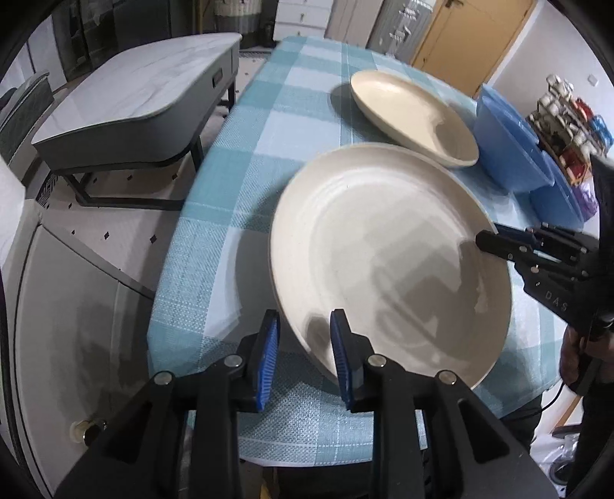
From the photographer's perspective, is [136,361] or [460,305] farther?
[136,361]

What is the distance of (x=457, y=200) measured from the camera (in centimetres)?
17.3

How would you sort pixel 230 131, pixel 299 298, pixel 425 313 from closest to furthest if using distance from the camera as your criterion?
pixel 299 298 < pixel 425 313 < pixel 230 131

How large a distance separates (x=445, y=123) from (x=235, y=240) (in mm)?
346

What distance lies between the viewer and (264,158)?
0.595ft

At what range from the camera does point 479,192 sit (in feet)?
0.761

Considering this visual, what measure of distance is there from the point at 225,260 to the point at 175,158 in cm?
44.2

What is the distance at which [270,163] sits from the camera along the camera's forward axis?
0.180 metres

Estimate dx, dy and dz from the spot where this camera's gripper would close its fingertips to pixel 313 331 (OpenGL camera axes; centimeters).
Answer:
(0.5, -0.5, 1.2)

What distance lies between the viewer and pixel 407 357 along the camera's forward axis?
0.130 m

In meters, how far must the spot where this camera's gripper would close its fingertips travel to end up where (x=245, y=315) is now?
0.035

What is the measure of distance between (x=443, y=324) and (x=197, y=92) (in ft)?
1.958

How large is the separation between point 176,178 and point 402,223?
71.2cm

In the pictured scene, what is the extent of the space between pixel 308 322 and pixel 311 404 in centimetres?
5.2

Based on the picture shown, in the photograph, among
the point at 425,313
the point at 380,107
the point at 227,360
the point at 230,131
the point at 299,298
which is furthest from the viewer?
the point at 380,107

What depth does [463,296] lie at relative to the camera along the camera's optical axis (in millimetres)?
154

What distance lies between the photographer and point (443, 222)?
17.5 cm

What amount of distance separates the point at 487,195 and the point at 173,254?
0.352 m

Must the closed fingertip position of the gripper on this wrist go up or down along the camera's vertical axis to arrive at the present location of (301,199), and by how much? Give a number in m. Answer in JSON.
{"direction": "up", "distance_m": 0.069}

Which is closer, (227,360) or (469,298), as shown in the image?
(227,360)

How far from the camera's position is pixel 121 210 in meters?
0.575

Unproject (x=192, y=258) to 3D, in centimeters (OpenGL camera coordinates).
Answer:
(-7.2, -0.3, -14.0)

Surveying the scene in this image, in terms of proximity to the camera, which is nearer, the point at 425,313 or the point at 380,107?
the point at 425,313

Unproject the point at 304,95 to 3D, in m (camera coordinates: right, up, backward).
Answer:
(0.000, 0.188, -0.233)

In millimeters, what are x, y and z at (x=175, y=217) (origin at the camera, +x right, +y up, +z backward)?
(-373, 107, -602)

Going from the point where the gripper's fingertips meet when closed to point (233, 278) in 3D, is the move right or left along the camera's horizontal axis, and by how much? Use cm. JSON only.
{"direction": "left", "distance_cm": 4.4}

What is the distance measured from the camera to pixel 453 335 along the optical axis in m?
0.141
